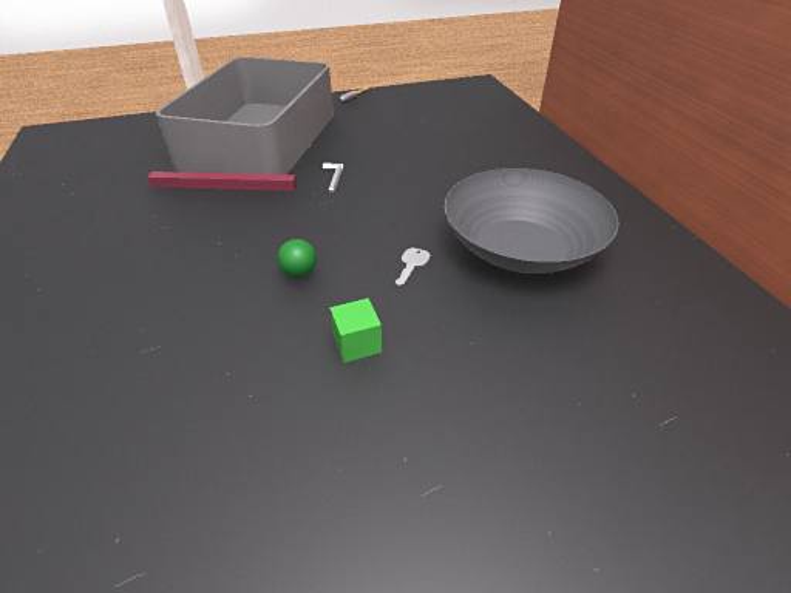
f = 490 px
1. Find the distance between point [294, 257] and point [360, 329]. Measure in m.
0.109 meters.
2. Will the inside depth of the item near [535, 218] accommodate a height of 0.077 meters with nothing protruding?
No.
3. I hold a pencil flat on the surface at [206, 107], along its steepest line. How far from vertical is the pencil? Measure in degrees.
0°.
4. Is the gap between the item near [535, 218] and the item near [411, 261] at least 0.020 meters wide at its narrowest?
Yes.
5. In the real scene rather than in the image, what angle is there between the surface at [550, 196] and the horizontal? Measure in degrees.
48°.
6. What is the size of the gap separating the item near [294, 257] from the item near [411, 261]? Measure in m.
0.074 meters.
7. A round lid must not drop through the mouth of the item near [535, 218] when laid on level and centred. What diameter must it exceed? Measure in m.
0.154 meters.
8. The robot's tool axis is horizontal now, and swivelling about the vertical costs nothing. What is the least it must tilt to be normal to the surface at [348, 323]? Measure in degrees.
89°.
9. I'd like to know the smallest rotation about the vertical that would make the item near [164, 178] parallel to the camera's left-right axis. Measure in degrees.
3°.
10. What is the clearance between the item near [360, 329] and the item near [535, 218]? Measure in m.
0.102 meters.
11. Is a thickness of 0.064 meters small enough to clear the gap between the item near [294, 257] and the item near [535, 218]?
Yes.
